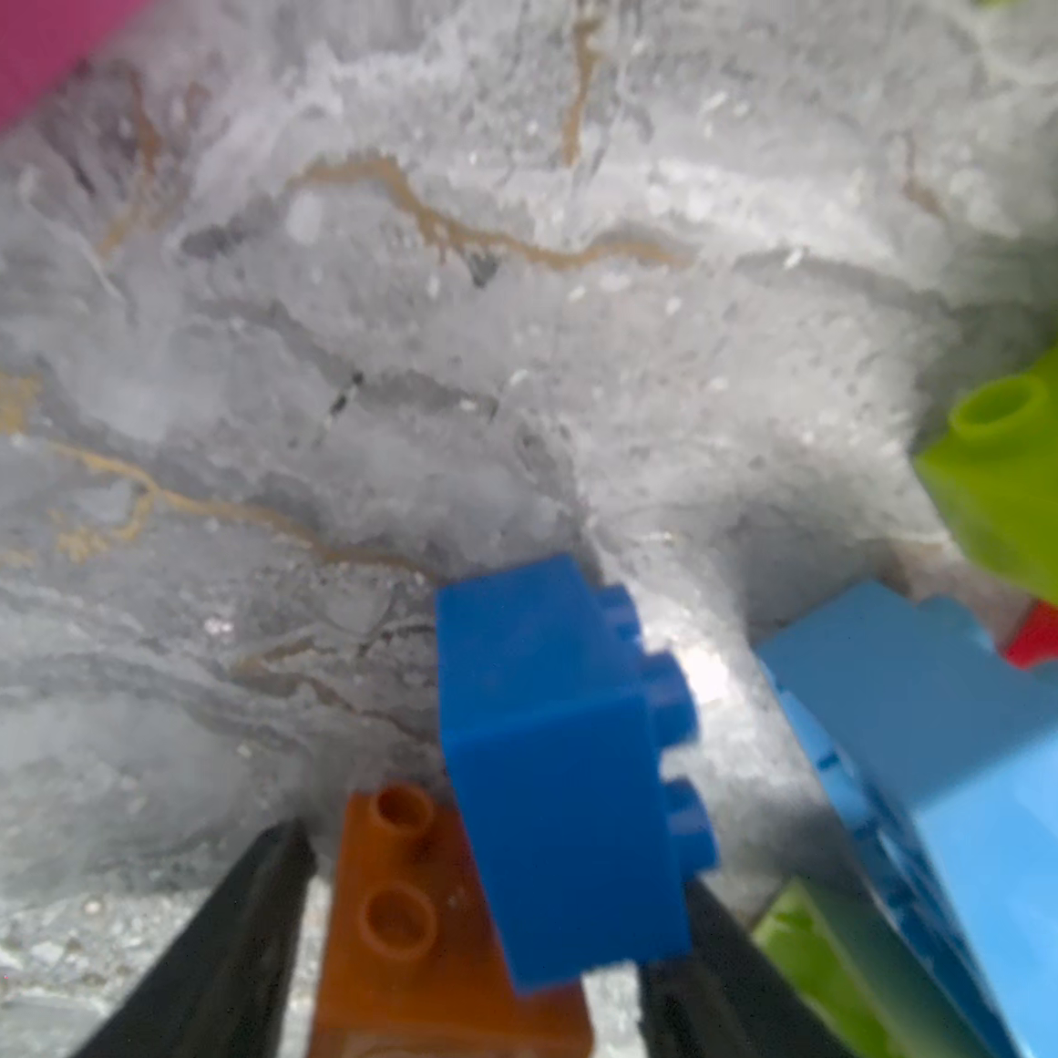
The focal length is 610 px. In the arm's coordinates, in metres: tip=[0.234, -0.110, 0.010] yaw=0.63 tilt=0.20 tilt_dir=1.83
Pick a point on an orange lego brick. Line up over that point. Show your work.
Orange lego brick: at (423, 1022)
Where the gripper would land: (462, 863)
Gap right in the image: about -0.006 m
Gap up in the image: about 0.008 m (as if seen from straight overhead; perspective puts the point's pixel below the landing spot)
Image right, in the arm's axes = (cos(yaw), sin(yaw)) = (cos(0.63), sin(0.63)) = (0.808, 0.589)
Image up, in the arm's axes = (-sin(yaw), cos(yaw)) = (-0.589, 0.808)
Move = gap right * image right + gap up * image up = -0.006 * (0.808, 0.589) + 0.008 * (-0.589, 0.808) = (-0.010, 0.003) m
Goal = tip + move = (0.234, -0.110) + (-0.010, 0.003) = (0.224, -0.107) m
Distance to move = sqrt((-0.010)^2 + 0.003^2) = 0.010 m
Already lined up (within 0.02 m)? 0.010 < 0.02, so yes
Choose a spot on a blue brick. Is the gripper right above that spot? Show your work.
Blue brick: at (562, 708)
Where the gripper would land: (462, 863)
Gap right in the image: about 0.007 m
Gap up in the image: about 0.044 m
Image right, in the arm's axes = (cos(yaw), sin(yaw)) = (cos(0.63), sin(0.63)) = (0.808, 0.589)
Image up, in the arm's axes = (-sin(yaw), cos(yaw)) = (-0.589, 0.808)
Move = gap right * image right + gap up * image up = 0.007 * (0.808, 0.589) + 0.044 * (-0.589, 0.808) = (-0.020, 0.040) m
Goal = tip + move = (0.234, -0.110) + (-0.020, 0.040) = (0.214, -0.070) m
Distance to move = sqrt((-0.020)^2 + 0.040^2) = 0.045 m
Lined up (within 0.02 m)? 0.045 >= 0.02, so no
